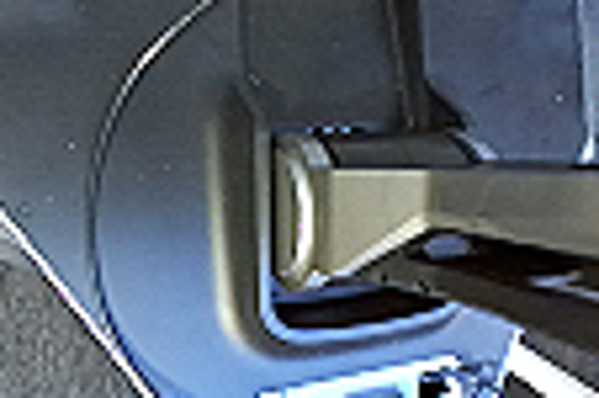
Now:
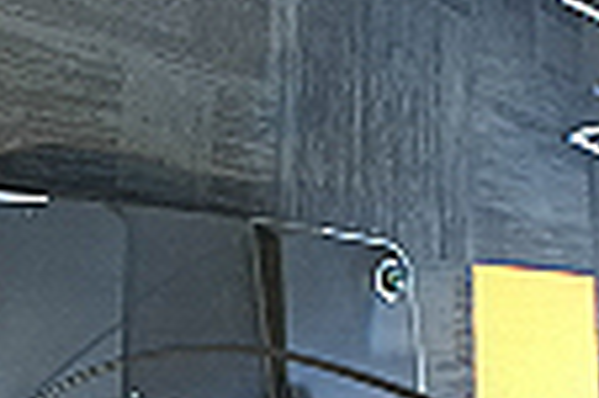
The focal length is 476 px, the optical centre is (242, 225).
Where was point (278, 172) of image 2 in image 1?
out of view
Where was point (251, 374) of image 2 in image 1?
[381, 71]
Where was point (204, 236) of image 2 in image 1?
out of view
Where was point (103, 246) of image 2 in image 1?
out of view
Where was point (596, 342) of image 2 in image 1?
out of view
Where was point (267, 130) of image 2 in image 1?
out of view
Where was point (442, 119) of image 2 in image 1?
out of view
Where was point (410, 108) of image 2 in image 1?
out of view
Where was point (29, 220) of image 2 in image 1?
out of view
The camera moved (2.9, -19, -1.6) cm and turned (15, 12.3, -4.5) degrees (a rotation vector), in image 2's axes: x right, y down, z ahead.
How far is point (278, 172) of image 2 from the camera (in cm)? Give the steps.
In image 1: out of view, so can't triangulate
Depth by eye ≈ 92.1 cm
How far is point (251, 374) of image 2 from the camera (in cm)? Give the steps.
In image 1: (381, 71)
Lens distortion: small
Corrected for the turn = (381, 71) rotated by (-15, -12.3, 4.5) degrees = (277, 211)
Shift in y = 211 − 374 = -163 px
Pixels from centre = 211 − 225 = -14 px
Depth = (focal length × move down − pixels from centre × move ahead) ÷ shift = (476 × (-19) − (-14) × (-1.6)) ÷ (-163) = (-9044 − 22.4) ÷ (-163) = -9066.4 ÷ (-163) = 55.6 cm
